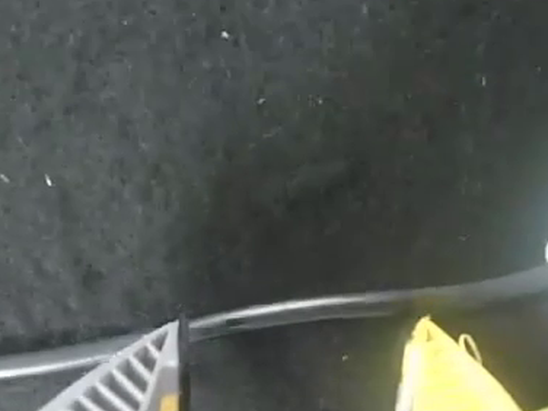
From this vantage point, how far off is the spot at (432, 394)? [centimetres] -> 10.5 centimetres
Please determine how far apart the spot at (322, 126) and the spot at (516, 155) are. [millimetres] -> 37 millimetres
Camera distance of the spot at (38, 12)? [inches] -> 5.3 inches
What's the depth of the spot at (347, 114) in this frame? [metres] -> 0.131 metres
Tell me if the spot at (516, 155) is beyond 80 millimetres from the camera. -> yep
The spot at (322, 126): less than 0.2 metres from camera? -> yep
